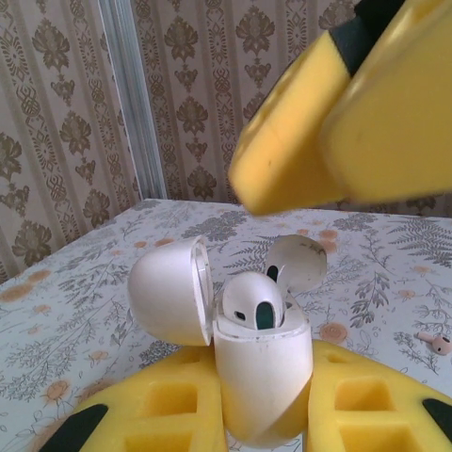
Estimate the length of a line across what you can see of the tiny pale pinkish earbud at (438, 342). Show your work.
Actual size ≈ 2.6 cm
Edges: (425, 332), (450, 351)
Size in pixels = sqrt((450 - 425)^2 + (351 - 332)^2) = 31 px
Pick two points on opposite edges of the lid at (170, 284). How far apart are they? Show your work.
Actual size ≈ 2.0 cm
Edges: (170, 243), (170, 342)
Size in pixels = 342 - 243 = 99 px
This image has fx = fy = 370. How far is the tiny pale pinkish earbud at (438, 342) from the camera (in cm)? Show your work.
Depth = focal length * actual size / size in pixels = 370 * 2.6 / 31 = 31.0 cm
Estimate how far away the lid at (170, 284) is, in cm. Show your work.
Depth = focal length * actual size / size in pixels = 370 * 2.0 / 99 = 7.5 cm
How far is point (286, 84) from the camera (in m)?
0.115
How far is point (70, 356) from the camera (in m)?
0.356
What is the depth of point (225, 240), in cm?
56.1
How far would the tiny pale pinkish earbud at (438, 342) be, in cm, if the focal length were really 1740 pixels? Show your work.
Depth = focal length * actual size / size in pixels = 1740 * 2.6 / 31 = 145.9 cm
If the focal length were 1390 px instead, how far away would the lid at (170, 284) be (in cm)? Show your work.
Depth = focal length * actual size / size in pixels = 1390 * 2.0 / 99 = 28.1 cm
